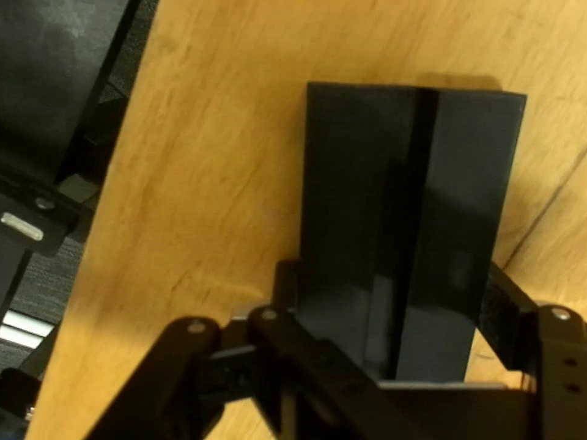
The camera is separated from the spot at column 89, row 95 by 22 cm.
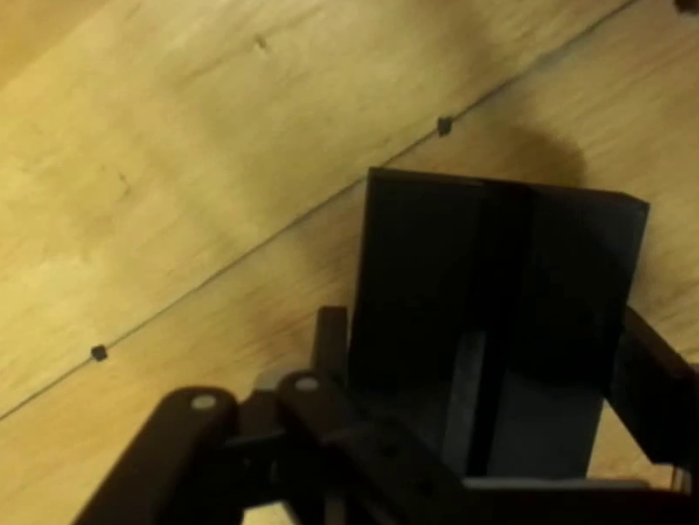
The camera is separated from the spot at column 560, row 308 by 14 cm.
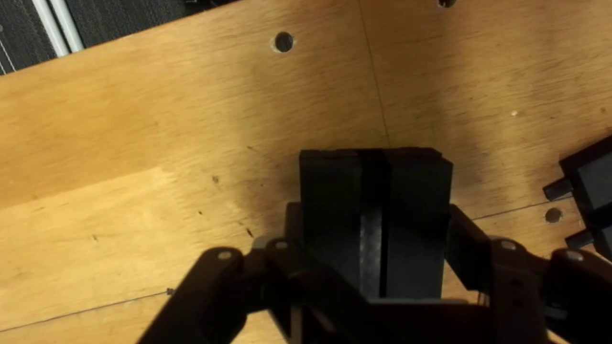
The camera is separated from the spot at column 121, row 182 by 20 cm.
